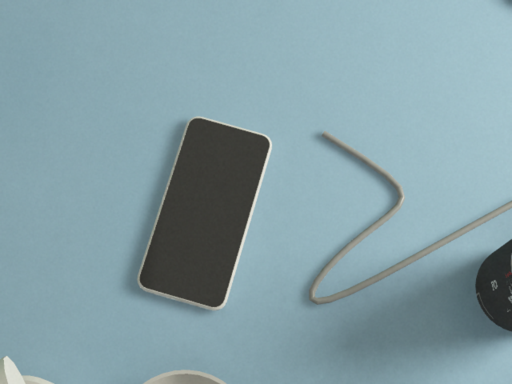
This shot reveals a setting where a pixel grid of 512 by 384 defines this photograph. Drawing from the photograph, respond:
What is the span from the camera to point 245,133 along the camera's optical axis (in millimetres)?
815

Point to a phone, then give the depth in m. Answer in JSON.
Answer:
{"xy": [205, 214], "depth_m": 0.795}

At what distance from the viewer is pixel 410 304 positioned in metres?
0.789

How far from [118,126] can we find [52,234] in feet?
0.362

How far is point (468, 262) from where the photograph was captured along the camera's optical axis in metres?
0.800

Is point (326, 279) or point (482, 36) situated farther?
point (482, 36)

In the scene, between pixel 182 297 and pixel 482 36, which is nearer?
pixel 182 297

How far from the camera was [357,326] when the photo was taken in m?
0.782

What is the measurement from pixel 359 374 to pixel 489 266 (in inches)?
5.42

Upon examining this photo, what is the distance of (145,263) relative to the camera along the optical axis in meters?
0.782

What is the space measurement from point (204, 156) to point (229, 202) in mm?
46

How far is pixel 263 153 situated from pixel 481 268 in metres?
0.208

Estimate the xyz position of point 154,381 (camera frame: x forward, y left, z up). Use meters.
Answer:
(0.739, 0.080, -0.149)

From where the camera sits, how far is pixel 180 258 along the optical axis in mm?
784

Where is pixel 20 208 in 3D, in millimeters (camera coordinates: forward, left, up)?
(799, 201, -14)

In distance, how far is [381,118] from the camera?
832mm

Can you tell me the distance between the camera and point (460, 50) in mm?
852
